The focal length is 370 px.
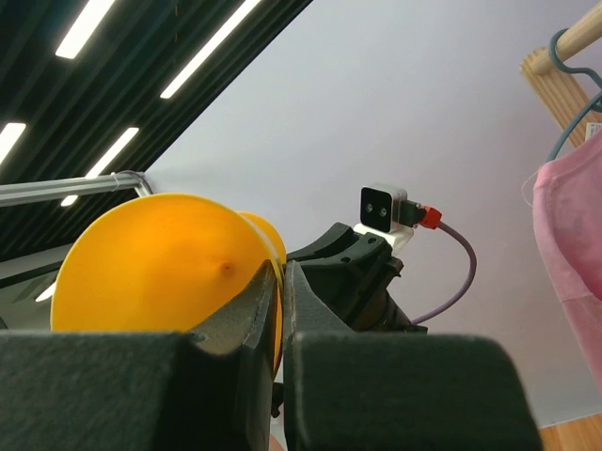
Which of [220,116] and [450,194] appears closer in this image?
[450,194]

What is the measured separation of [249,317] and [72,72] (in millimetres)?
2454

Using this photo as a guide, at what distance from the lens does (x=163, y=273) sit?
0.523ft

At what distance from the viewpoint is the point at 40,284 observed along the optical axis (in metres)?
4.087

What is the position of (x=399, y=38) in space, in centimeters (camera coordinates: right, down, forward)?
(19.3, -35.1, 69.2)

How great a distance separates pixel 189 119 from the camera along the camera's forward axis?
3.303 m

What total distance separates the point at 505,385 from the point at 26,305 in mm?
5144

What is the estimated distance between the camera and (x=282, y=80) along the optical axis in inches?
31.25

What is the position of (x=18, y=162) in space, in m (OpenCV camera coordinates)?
(-1.869, -0.408, 2.416)

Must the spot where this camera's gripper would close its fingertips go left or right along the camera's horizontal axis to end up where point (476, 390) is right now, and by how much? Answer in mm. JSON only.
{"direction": "right", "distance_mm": 22}

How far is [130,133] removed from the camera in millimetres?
2917

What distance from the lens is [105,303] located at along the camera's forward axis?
13.9 centimetres

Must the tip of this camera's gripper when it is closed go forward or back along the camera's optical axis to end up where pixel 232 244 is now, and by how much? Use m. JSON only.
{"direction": "forward", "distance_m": 0.020}

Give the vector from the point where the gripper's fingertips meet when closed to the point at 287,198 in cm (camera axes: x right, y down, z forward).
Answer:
(-1.9, -7.6, 69.9)

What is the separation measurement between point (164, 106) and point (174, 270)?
302.4 centimetres

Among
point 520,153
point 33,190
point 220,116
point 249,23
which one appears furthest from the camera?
point 249,23

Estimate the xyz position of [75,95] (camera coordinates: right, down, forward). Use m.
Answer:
(-1.339, -0.770, 2.179)

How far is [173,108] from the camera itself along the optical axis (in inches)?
116.99

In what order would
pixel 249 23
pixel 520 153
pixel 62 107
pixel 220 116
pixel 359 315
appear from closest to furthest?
pixel 359 315 < pixel 520 153 < pixel 220 116 < pixel 62 107 < pixel 249 23

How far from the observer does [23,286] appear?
12.853 feet

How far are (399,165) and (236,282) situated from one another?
2.047 ft

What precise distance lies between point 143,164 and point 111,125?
911 mm

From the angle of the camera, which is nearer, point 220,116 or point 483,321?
point 483,321

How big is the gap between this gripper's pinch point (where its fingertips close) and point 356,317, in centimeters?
17.5

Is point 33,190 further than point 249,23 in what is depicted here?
No

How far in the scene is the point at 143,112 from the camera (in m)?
2.771

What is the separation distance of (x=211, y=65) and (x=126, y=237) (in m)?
2.934
